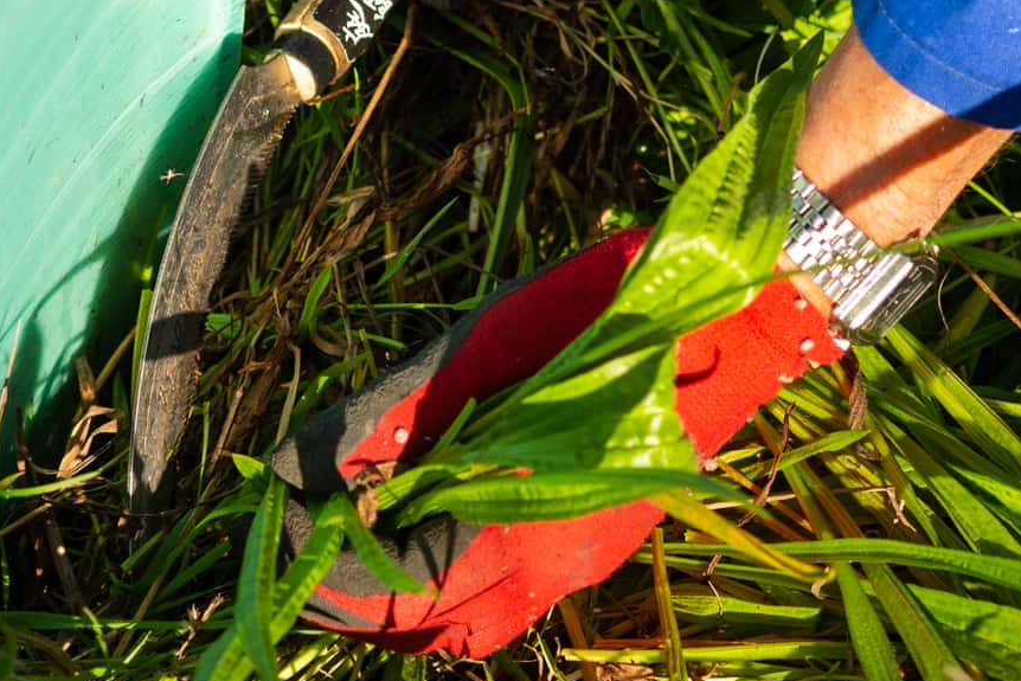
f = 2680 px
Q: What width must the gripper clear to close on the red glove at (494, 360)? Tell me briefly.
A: Just about 0.100 m.
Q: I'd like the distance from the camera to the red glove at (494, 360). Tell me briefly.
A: Roughly 0.941 m from the viewpoint.
